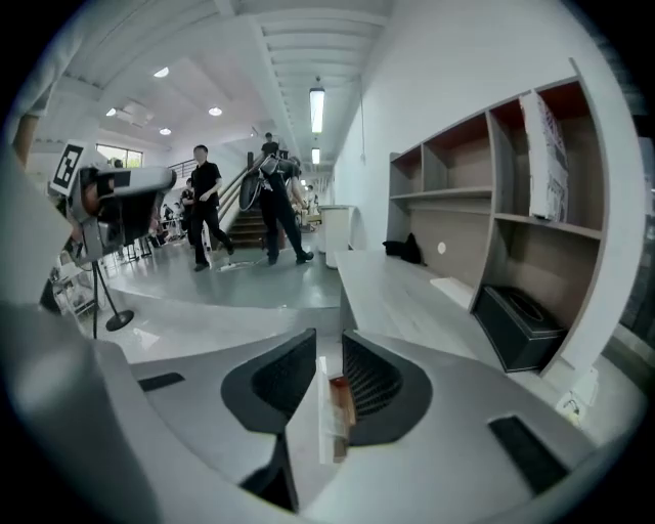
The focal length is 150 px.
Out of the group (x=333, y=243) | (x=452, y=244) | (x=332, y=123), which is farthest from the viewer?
(x=332, y=123)

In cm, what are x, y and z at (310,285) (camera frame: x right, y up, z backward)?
(-18.4, -27.9, -150.6)

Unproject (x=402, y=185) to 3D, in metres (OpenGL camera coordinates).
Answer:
(0.432, 0.419, -0.813)

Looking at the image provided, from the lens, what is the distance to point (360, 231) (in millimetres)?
2026

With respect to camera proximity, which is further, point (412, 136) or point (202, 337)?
point (202, 337)

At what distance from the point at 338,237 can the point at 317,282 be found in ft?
2.175

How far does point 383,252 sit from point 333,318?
0.624m

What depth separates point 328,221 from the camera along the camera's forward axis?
1.837 metres

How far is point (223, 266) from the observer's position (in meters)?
1.894

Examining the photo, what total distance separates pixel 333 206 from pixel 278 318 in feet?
4.290

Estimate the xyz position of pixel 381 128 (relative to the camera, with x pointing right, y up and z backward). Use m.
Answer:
(0.469, 1.160, -1.117)

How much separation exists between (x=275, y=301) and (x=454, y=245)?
48.76 inches

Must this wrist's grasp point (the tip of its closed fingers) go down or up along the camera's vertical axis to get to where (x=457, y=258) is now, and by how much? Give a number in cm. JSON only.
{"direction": "up", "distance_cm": 4.7}

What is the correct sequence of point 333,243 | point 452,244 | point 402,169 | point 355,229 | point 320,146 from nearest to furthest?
1. point 452,244
2. point 402,169
3. point 333,243
4. point 355,229
5. point 320,146

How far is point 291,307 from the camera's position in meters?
1.130

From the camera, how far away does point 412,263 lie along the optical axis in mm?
762

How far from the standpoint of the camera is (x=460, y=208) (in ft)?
1.569

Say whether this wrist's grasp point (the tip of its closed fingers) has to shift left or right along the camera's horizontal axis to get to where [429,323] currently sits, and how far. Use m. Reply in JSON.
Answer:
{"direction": "right", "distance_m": 0.254}

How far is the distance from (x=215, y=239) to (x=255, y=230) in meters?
0.880

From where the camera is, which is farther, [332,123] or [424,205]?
[332,123]

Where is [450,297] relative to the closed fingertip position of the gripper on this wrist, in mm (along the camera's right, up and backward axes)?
(406, -80, -316)

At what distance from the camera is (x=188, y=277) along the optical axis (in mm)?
1531

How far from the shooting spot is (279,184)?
171.7cm

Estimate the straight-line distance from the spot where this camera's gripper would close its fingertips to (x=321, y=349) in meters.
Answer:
1.144

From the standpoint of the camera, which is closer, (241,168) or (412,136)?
(412,136)

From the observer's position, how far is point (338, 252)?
0.958 metres

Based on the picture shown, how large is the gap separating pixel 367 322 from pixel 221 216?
3.887 m
